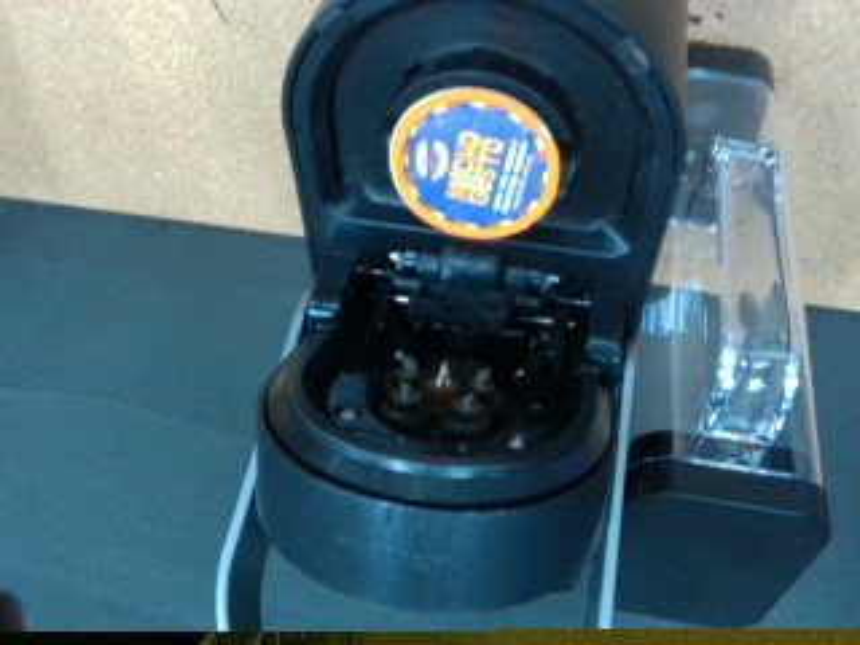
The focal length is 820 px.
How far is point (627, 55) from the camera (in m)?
0.211
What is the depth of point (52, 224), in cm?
70.4
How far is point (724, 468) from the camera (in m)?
0.312
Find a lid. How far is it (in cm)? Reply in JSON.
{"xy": [514, 127], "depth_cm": 22.9}
